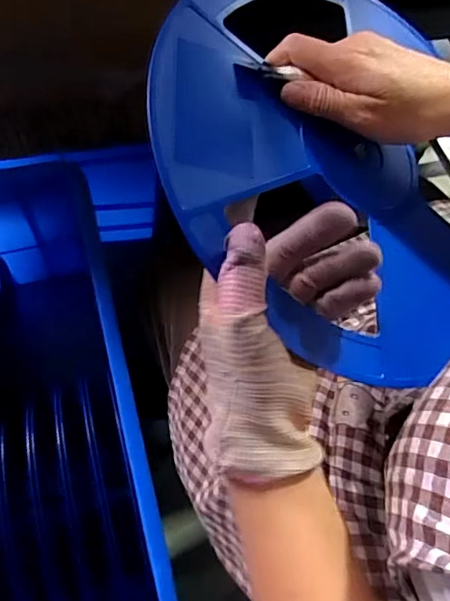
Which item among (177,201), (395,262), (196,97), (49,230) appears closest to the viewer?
(177,201)

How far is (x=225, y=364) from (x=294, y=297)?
0.222 feet

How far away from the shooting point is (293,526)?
275 millimetres

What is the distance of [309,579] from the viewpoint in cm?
26.9

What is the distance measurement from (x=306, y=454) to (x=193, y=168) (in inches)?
6.84

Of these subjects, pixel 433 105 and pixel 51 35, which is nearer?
pixel 433 105

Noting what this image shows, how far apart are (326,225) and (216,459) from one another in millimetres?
140

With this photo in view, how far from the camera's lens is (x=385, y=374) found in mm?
325

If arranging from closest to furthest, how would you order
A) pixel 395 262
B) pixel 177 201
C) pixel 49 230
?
pixel 177 201, pixel 395 262, pixel 49 230

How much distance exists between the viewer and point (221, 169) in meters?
0.302

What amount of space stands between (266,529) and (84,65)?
0.457 m

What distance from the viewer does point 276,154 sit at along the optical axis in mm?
328

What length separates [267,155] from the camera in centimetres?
32.5

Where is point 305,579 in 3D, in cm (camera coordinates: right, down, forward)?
(3.8, 14.2, 26.8)

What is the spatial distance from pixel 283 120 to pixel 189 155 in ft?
0.273

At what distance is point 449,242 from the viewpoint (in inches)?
15.29

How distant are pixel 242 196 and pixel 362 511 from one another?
0.230 metres

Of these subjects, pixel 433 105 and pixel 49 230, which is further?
pixel 49 230

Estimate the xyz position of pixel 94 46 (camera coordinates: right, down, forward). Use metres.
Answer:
(-0.134, -0.257, 0.471)

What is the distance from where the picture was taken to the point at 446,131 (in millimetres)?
333

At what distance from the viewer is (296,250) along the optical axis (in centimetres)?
29.2

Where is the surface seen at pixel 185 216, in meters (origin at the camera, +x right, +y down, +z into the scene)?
(-0.025, -0.049, 0.279)

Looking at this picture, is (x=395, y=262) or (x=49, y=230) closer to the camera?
(x=395, y=262)
